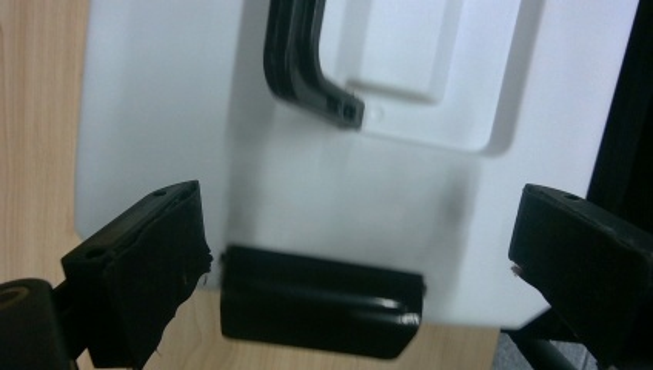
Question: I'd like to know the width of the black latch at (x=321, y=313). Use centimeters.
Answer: I'd estimate 3.3 cm.

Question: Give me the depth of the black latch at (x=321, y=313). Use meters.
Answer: Its depth is about 0.118 m.

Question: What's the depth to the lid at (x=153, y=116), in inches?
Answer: 4.9 in.

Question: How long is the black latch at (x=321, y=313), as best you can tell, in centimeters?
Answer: around 7.1 cm

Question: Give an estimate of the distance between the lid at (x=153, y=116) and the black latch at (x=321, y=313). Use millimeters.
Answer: Just about 95 mm.

